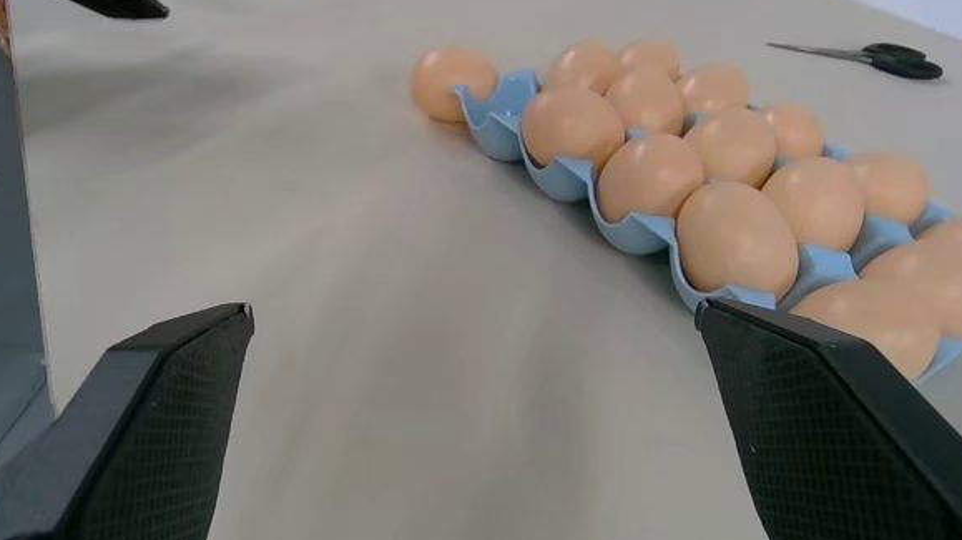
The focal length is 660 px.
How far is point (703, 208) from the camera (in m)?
0.260
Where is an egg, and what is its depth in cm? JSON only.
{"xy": [733, 236], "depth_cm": 25.3}
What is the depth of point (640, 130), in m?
0.319
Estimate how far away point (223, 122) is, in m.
0.364
